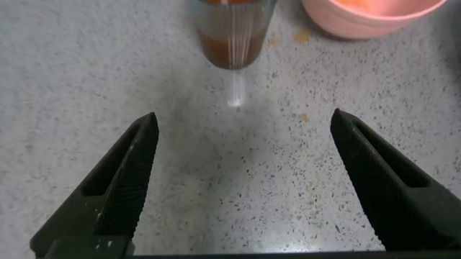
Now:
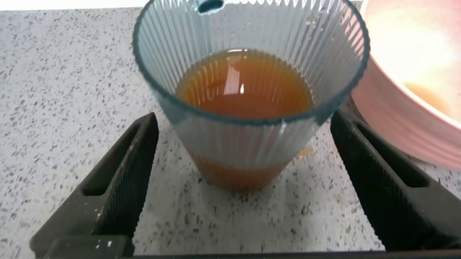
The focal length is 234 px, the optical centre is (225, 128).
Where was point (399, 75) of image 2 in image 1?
out of view
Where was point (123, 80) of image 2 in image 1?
[145, 7]
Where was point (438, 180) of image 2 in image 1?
[354, 50]
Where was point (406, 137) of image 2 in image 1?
[327, 20]
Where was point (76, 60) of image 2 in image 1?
out of view
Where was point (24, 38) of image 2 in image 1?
out of view
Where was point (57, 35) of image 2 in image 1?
out of view
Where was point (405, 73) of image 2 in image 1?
out of view
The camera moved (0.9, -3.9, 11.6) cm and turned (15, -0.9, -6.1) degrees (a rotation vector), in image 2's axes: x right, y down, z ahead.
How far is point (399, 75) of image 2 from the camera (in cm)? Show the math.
In image 1: out of view, so can't triangulate
Depth ≈ 19.6 cm
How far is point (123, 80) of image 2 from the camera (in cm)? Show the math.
In image 1: (145, 7)
Lens distortion: small
Corrected for the turn = (145, 7) rotated by (-15, 0.9, 6.1) degrees = (165, 70)
Disparity in x = 165 - 123 = 42 px
Pixels from centre = 165 - 225 = -60 px
Depth = (focal length × move right - pixels from centre × move ahead) / disparity = (234 × 0.9 - (-60) × 11.6) / 42 = (210.6 - (-696)) / 42 = 906.6 / 42 = 21.6 cm
